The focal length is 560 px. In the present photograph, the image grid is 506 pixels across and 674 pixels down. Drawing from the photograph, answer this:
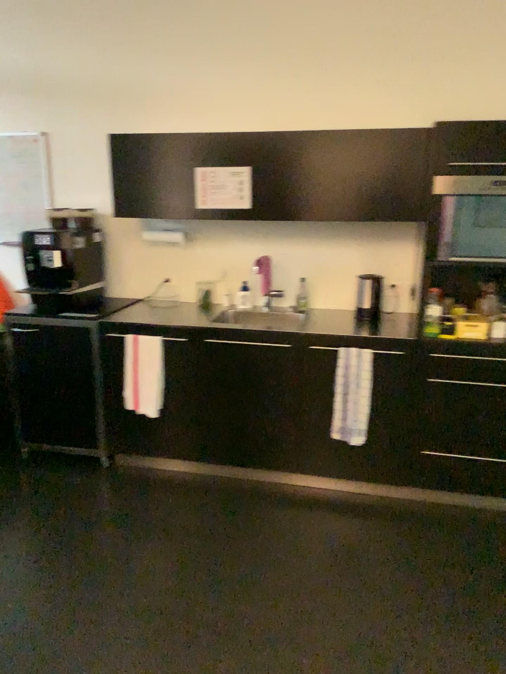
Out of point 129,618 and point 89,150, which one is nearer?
point 129,618

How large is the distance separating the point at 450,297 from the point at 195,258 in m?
1.52

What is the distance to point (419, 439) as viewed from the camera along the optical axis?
282 centimetres

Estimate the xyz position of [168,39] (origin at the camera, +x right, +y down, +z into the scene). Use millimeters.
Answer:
(-474, -1652, 3178)

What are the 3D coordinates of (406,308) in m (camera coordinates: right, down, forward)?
(0.90, -0.13, 3.25)

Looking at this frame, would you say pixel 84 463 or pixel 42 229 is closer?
pixel 84 463

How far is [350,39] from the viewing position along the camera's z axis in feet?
9.81

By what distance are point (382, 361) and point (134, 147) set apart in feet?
5.71

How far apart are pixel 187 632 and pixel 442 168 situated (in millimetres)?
2193

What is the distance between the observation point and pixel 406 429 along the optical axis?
9.27 feet

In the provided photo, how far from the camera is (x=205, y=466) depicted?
3125 millimetres

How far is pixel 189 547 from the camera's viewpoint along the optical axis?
8.33 feet

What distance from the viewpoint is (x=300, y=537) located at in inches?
104

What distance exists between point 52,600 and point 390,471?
1.69 meters

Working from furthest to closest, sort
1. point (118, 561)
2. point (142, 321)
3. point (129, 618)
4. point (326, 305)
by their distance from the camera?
point (326, 305)
point (142, 321)
point (118, 561)
point (129, 618)

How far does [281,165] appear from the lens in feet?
9.47

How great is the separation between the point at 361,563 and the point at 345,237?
1.77 m

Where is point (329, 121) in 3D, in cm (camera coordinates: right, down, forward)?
(43, -116, 311)

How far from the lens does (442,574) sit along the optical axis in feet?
7.80

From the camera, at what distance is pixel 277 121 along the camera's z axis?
3.15m

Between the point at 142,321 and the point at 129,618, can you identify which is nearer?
the point at 129,618

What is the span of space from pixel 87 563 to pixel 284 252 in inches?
77.4

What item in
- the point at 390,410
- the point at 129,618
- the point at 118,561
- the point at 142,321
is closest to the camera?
the point at 129,618
